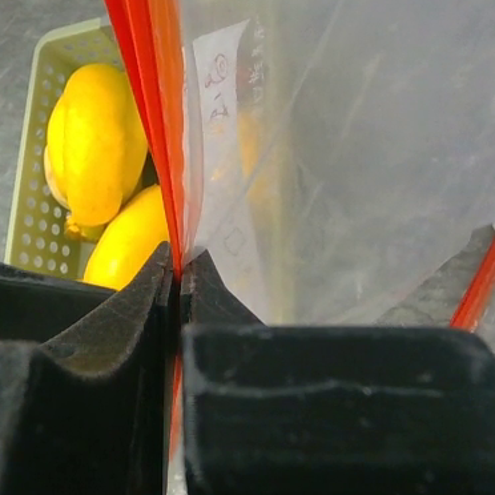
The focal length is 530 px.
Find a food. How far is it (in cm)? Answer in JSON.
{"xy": [95, 155], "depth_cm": 34.9}
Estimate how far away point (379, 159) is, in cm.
38.4
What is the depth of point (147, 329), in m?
0.09
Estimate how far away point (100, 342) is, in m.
0.08
